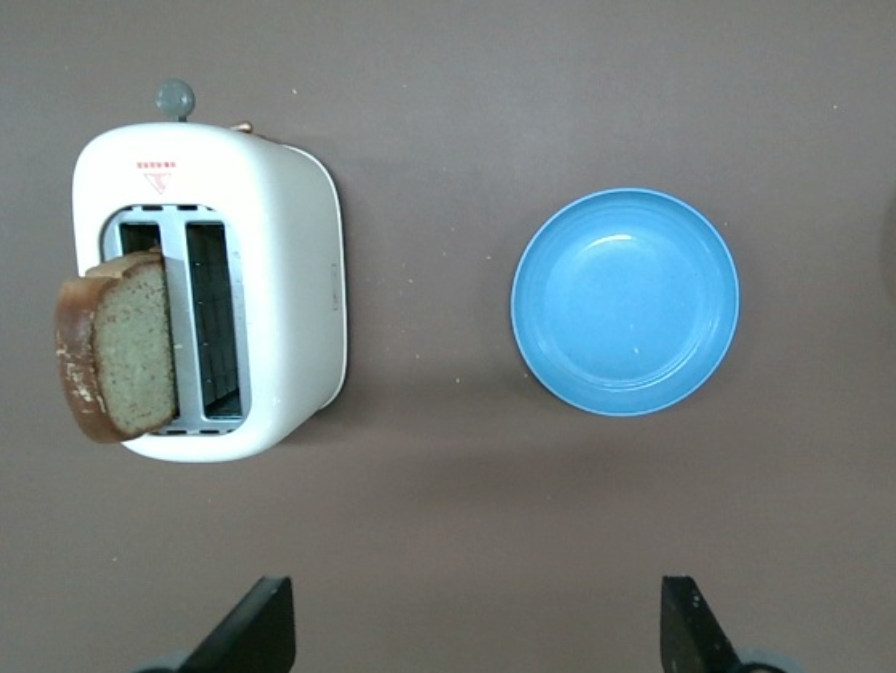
What three-part shift, in the hand's frame, reaches the white toaster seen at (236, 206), in millimetres? Positive means right and up and forward.

(-166, 134, 234)

Measure the sideways offset of the blue plate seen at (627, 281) from the jaws. I need it in millimetres. Count right as positive.

105

In the direction the gripper is pointing, how far off is the blue plate, in millimetres?

396

